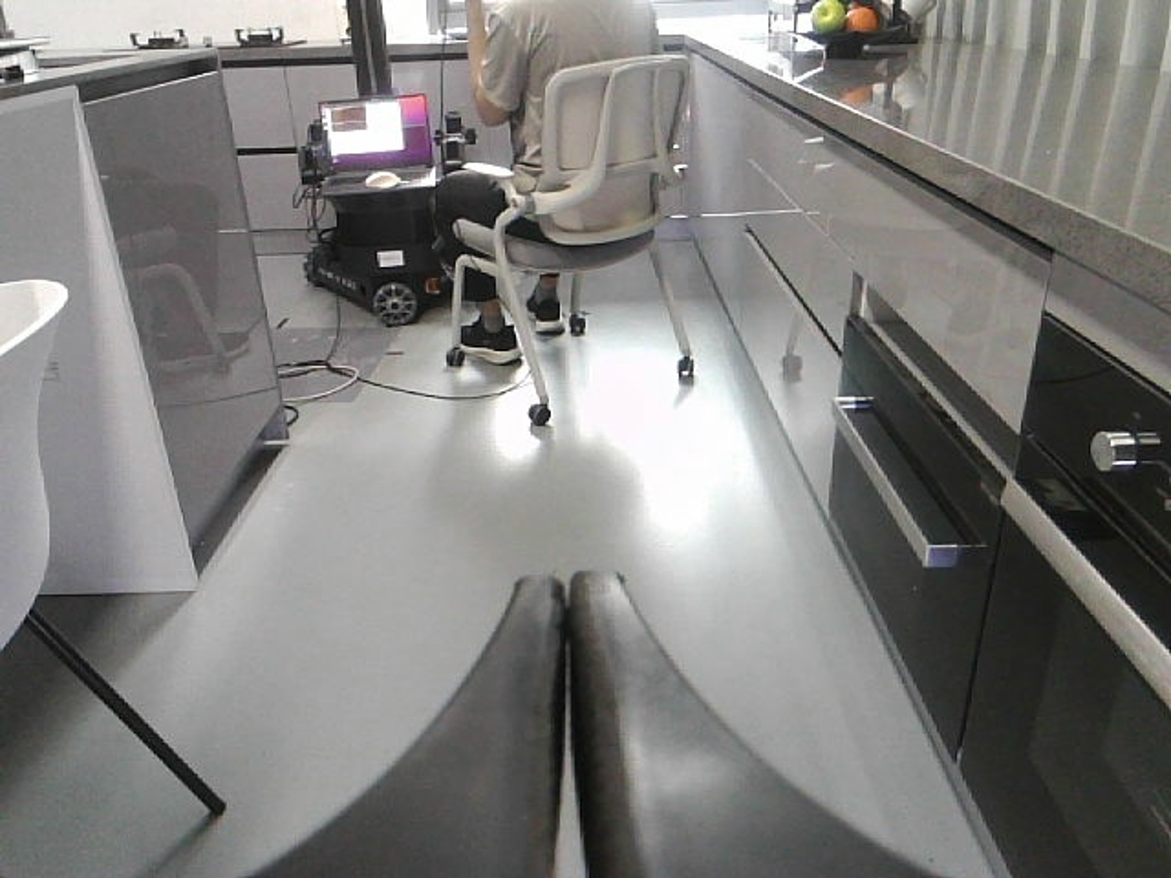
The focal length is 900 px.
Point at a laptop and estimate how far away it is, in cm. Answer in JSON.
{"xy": [372, 136], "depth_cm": 306.2}
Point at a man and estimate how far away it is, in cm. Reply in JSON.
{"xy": [531, 37], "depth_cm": 205.8}
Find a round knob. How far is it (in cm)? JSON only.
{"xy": [1117, 449], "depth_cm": 72.4}
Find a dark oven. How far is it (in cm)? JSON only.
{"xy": [1067, 741], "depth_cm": 85.9}
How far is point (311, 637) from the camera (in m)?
1.587
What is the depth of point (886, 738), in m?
1.320
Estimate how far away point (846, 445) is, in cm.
151.2
